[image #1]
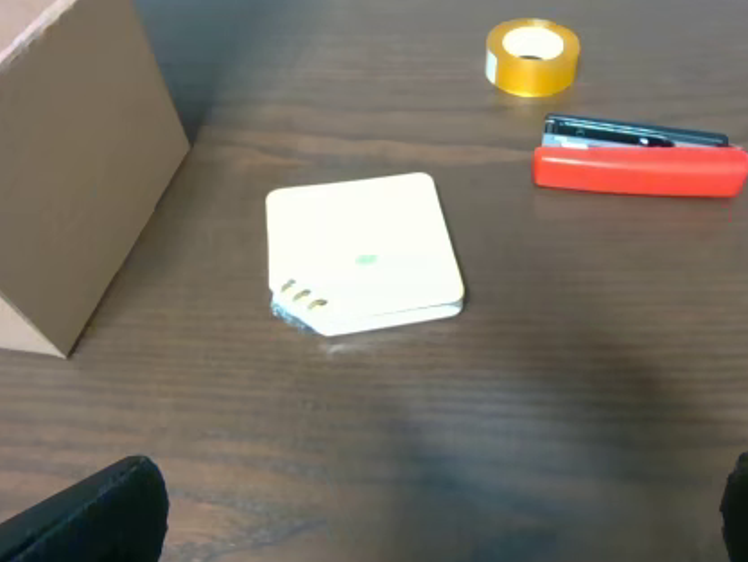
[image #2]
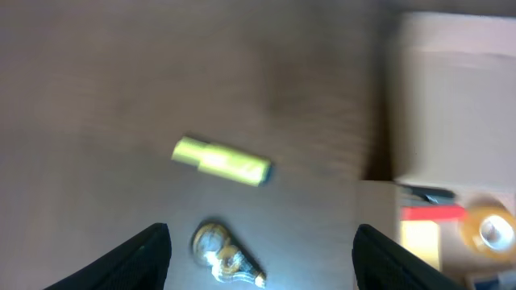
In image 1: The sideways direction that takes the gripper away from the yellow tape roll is left.
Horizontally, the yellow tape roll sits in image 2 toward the right.
